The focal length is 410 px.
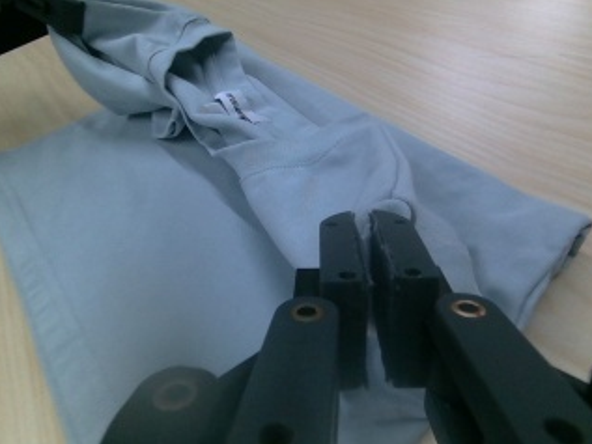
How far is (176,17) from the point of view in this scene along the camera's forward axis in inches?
11.05

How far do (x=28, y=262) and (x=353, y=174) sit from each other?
0.197 m

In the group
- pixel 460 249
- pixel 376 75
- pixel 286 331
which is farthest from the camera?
pixel 376 75

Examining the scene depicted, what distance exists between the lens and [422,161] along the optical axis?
8.60 inches

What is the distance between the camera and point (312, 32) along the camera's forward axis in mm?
371

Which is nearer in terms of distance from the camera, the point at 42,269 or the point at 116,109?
the point at 42,269

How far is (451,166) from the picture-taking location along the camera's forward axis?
0.210 metres

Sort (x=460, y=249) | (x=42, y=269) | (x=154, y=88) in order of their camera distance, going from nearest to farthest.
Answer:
(x=460, y=249) < (x=42, y=269) < (x=154, y=88)

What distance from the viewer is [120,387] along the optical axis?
0.180 metres

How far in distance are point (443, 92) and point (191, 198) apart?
18.0 centimetres

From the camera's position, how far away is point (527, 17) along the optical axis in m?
0.310

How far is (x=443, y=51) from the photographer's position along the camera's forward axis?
302 mm

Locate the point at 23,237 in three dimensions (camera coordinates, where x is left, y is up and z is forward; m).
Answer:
(0.166, -0.010, 0.261)

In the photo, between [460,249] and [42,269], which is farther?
[42,269]

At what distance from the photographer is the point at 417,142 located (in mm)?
229

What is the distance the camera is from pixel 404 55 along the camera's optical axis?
0.310 m

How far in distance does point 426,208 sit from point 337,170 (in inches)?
2.03

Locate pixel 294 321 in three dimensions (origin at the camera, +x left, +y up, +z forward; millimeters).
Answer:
(0, -17, 70)

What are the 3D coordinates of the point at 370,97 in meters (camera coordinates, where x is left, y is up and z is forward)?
(-0.053, 0.087, 0.281)

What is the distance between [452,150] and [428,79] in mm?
80

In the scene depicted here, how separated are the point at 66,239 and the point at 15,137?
169mm

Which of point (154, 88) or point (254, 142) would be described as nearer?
point (254, 142)

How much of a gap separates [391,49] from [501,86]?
0.325 ft
